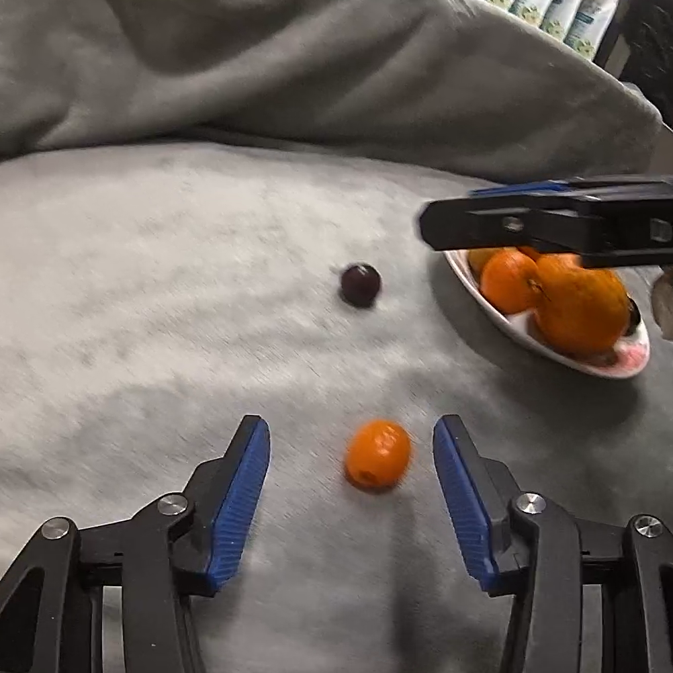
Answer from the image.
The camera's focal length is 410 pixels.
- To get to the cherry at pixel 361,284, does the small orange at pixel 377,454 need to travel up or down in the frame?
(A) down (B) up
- B
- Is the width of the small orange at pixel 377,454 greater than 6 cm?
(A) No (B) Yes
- A
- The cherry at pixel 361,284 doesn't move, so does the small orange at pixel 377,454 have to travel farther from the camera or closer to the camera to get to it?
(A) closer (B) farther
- B
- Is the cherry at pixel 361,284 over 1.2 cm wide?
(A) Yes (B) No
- A
